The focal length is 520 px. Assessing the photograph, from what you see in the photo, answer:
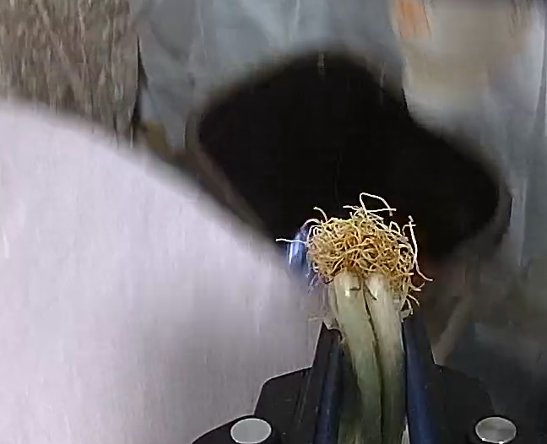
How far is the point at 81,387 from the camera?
191 mm

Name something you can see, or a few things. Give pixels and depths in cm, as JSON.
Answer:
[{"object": "dark trash bin", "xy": [220, 107], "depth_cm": 52.1}, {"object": "lilac-clothed table", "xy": [35, 310], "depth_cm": 21.3}]

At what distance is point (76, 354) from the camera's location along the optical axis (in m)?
0.199

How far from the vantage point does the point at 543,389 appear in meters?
0.745

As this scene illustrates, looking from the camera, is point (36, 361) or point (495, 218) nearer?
point (36, 361)

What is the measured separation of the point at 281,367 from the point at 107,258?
9.3 cm

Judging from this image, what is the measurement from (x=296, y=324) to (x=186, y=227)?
6.8cm

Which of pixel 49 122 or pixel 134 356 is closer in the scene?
pixel 134 356

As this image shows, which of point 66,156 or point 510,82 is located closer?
point 66,156

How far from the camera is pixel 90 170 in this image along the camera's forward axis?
0.257m

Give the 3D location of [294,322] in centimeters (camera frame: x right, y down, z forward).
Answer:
(0.7, 3.8, 19.7)

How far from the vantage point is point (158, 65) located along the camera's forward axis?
2.710ft

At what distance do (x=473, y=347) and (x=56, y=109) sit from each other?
818 mm

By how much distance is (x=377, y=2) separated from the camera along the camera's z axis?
1.598 feet

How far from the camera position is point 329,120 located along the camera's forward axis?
0.603 metres

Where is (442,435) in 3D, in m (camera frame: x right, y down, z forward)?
(0.027, 0.037, 0.080)

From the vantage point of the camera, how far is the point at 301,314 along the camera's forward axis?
7.81 inches

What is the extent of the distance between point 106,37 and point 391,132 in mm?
608
